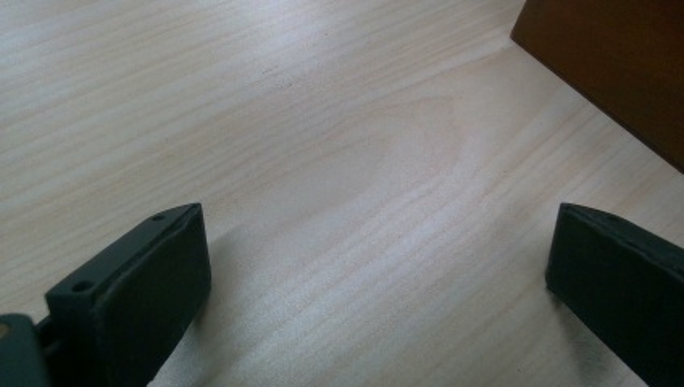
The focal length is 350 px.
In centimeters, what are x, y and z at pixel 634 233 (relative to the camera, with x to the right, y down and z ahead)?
(6.1, 0.8, 7.2)

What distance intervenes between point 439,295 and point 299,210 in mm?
49

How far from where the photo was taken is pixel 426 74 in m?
0.14

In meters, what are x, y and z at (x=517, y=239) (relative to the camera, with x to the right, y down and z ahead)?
(0.055, 0.014, 0.108)

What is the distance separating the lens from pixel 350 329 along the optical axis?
96 millimetres

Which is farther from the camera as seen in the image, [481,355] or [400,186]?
[400,186]

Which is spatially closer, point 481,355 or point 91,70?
point 481,355

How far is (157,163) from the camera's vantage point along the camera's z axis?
4.58 inches

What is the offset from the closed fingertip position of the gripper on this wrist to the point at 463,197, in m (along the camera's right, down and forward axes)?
(0.030, -0.005, 0.001)

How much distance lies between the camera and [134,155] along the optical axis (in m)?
0.12

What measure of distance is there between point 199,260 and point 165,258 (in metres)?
0.01

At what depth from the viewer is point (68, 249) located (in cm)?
10.3

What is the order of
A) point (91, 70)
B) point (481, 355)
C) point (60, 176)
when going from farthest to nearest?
point (91, 70)
point (60, 176)
point (481, 355)

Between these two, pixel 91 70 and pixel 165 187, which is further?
pixel 91 70

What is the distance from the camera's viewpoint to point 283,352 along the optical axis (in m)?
0.09

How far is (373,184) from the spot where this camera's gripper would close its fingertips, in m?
0.01

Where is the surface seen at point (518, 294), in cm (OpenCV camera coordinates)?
(5.2, 3.0, 10.1)

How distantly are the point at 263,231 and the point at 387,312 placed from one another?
0.04 metres

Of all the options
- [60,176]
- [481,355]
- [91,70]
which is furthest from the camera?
[91,70]

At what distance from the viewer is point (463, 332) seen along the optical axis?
0.315ft

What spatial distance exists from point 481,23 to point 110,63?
0.502ft

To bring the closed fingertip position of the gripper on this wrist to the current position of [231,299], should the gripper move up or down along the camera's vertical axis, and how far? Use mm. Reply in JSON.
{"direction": "down", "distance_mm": 23}

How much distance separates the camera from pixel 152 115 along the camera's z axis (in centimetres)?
12.5

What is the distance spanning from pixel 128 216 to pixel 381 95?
0.10m

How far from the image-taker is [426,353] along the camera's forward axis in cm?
9.4

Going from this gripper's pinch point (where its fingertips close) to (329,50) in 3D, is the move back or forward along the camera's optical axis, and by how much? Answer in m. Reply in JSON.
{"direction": "forward", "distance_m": 0.028}
